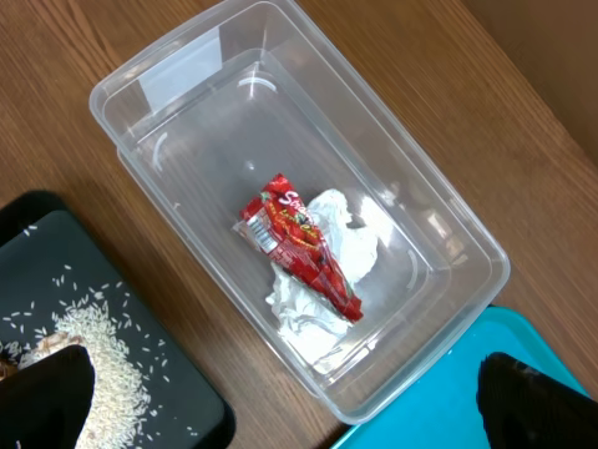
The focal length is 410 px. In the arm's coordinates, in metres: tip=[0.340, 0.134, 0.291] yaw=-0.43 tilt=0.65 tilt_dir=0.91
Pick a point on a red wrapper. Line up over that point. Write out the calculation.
Red wrapper: at (279, 230)
Going straight down, the gripper lands at: (232, 315)
Offset right in the picture ~ 0.033 m
Offset up in the picture ~ 0.072 m
Picture right, in the arm's axes = (cos(yaw), sin(yaw)) = (cos(-0.43), sin(-0.43)) = (0.909, -0.417)
Picture up, in the arm's axes = (-sin(yaw), cos(yaw)) = (0.417, 0.909)
Move = offset right * picture right + offset up * picture up = 0.033 * (0.909, -0.417) + 0.072 * (0.417, 0.909) = (0.060, 0.052) m
New position = tip + move = (0.340, 0.134) + (0.060, 0.052) = (0.400, 0.186) m
Distance to move = sqrt(0.060**2 + 0.052**2) = 0.079 m
Already lined up (within 0.02 m)? 0.079 >= 0.02, so no
